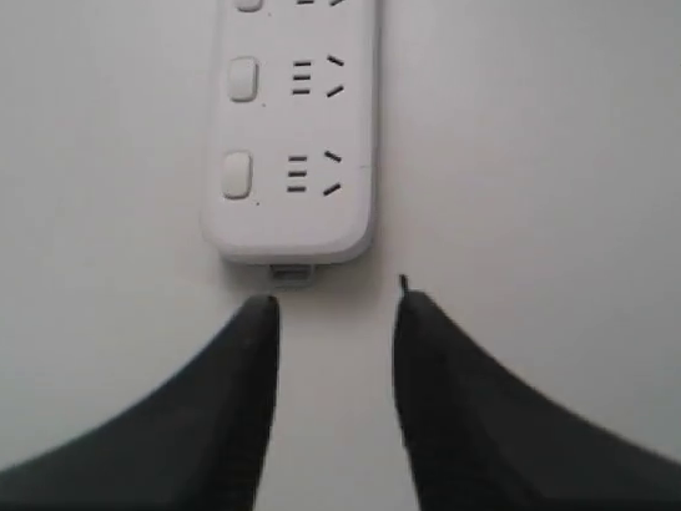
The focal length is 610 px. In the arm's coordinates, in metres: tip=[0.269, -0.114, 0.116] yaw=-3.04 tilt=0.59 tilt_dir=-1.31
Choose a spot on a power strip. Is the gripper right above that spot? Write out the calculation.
Power strip: pixel (291, 177)
Spot straight below the gripper: (370, 349)
Gap right in the picture ≈ -0.030 m
Gap up in the picture ≈ 0.067 m
Picture right, in the arm's axes = (cos(yaw), sin(yaw)) = (cos(-3.04), sin(-3.04)) = (-0.995, -0.101)
Picture up, in the arm's axes = (-sin(yaw), cos(yaw)) = (0.101, -0.995)
Move = gap right · picture right + gap up · picture up = -0.030 · (-0.995, -0.101) + 0.067 · (0.101, -0.995) = (0.037, -0.064) m
Goal = tip + move = (0.269, -0.114) + (0.037, -0.064) = (0.306, -0.178) m
Length of the move = √(0.037² + (-0.064)²) = 0.074 m
Lined up (within 0.02 m)? 0.074 ≥ 0.02, so no
